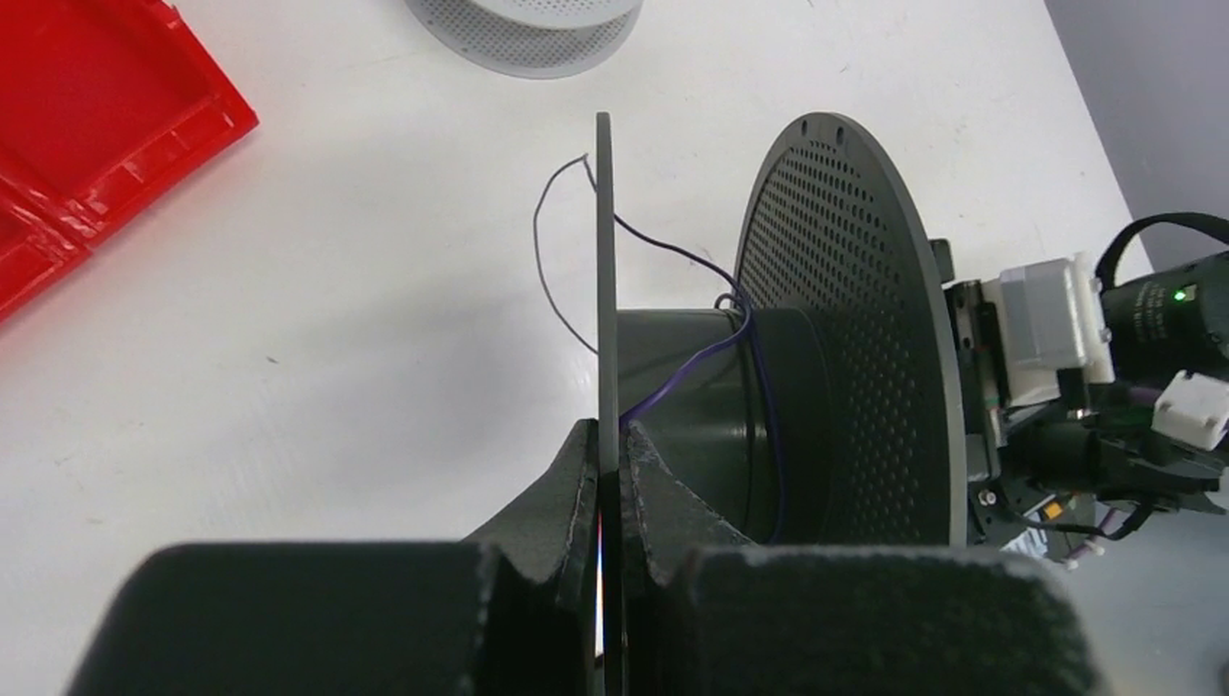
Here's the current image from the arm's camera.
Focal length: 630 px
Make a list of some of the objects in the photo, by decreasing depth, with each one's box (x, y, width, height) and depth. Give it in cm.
white perforated round object: [407, 0, 234, 78], 46.1 cm
red plastic bin: [0, 0, 258, 320], 38.4 cm

